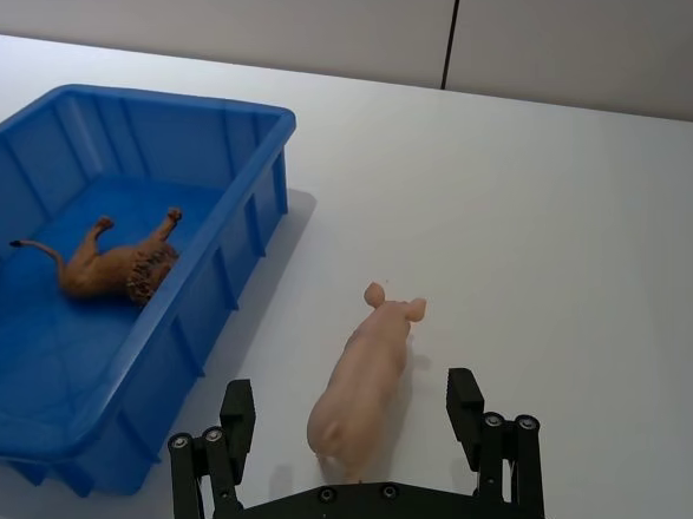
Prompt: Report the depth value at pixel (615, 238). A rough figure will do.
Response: 325 mm

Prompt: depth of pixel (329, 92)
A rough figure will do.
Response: 482 mm

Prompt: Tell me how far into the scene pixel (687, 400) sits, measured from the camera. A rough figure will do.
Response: 239 mm

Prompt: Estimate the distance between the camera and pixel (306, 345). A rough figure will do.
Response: 260 mm

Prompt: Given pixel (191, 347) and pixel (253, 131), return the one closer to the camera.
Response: Pixel (191, 347)

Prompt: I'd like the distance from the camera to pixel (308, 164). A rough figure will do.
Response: 391 mm

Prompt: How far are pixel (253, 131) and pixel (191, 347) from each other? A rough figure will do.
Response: 158 mm

